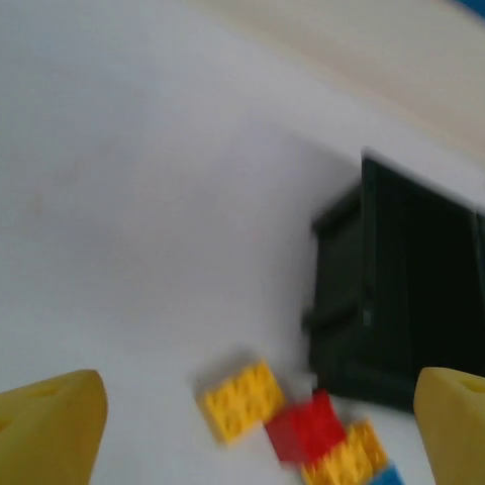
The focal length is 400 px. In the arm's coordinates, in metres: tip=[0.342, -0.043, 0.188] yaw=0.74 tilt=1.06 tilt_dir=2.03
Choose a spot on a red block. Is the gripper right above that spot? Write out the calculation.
Red block: pixel (305, 431)
Spot straight below the gripper: (125, 444)
Gap right in the picture: about 0.096 m
Gap up in the picture: about 0.007 m
Picture right, in the arm's axes = (cos(yaw), sin(yaw)) = (cos(0.74), sin(0.74)) = (0.738, 0.674)
Picture up, in the arm's axes = (-sin(yaw), cos(yaw)) = (-0.674, 0.738)
Move = gap right * picture right + gap up * picture up = 0.096 * (0.738, 0.674) + 0.007 * (-0.674, 0.738) = (0.066, 0.070) m
Goal = tip + move = (0.342, -0.043) + (0.066, 0.070) = (0.408, 0.027) m
Length of the move = sqrt(0.066^2 + 0.070^2) = 0.096 m
Lined up (within 0.02 m)? 0.096 >= 0.02, so no
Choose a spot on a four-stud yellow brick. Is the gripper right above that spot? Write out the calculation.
Four-stud yellow brick: pixel (249, 398)
Spot straight below the gripper: (125, 444)
Gap right in the picture: about 0.067 m
Gap up in the picture: about 0.026 m
Picture right, in the arm's axes = (cos(yaw), sin(yaw)) = (cos(0.74), sin(0.74)) = (0.738, 0.674)
Picture up, in the arm's axes = (-sin(yaw), cos(yaw)) = (-0.674, 0.738)
Move = gap right * picture right + gap up * picture up = 0.067 * (0.738, 0.674) + 0.026 * (-0.674, 0.738) = (0.032, 0.064) m
Goal = tip + move = (0.342, -0.043) + (0.032, 0.064) = (0.374, 0.021) m
Length of the move = sqrt(0.032^2 + 0.064^2) = 0.072 m
Lined up (within 0.02 m)? 0.072 >= 0.02, so no
